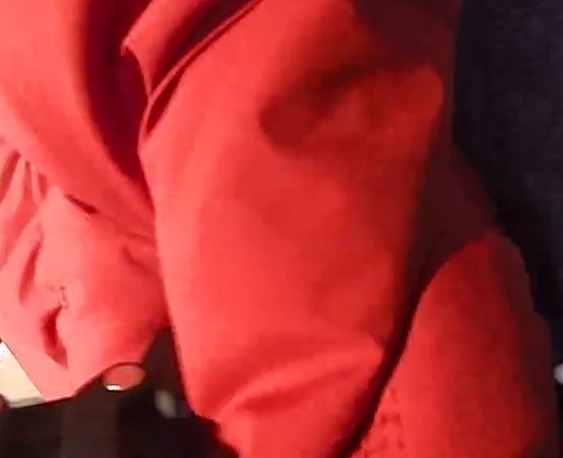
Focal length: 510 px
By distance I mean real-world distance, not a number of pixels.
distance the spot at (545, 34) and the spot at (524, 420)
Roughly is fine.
~10 centimeters
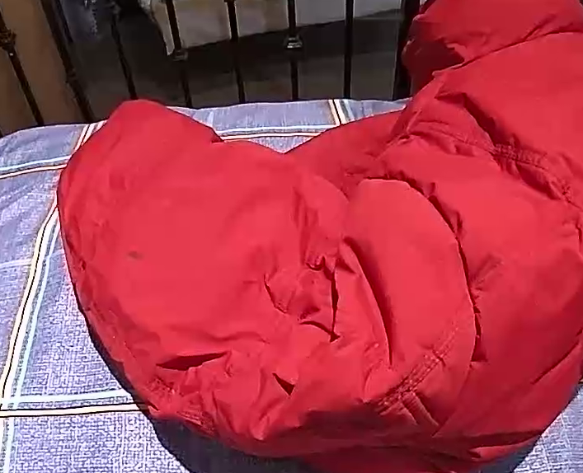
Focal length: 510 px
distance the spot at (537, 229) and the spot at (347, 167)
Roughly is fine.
~19 centimeters
